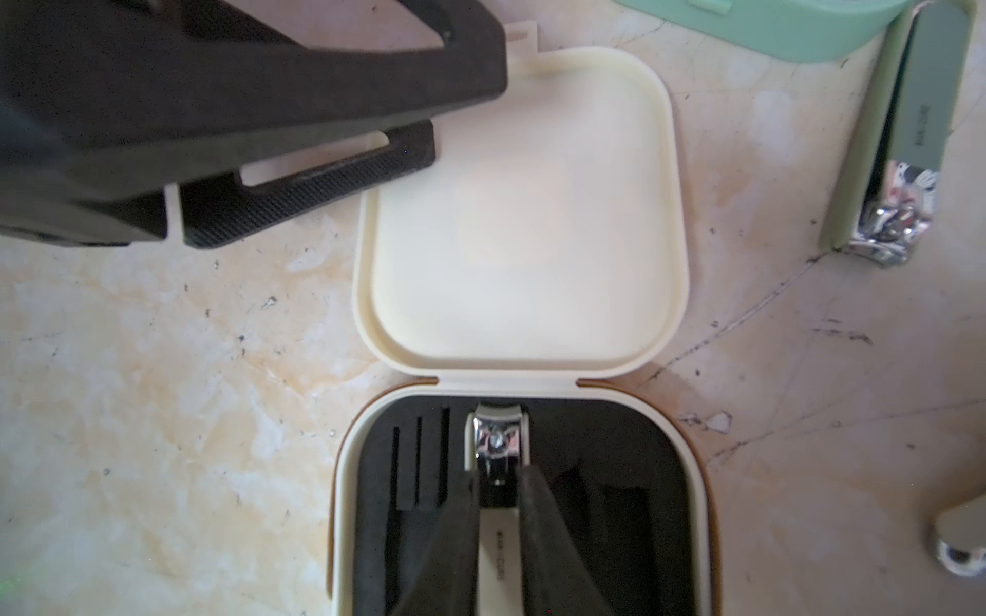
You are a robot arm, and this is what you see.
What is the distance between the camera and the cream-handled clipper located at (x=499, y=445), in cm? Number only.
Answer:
10
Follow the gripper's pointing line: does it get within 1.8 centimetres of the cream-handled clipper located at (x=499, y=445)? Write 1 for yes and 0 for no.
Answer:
1
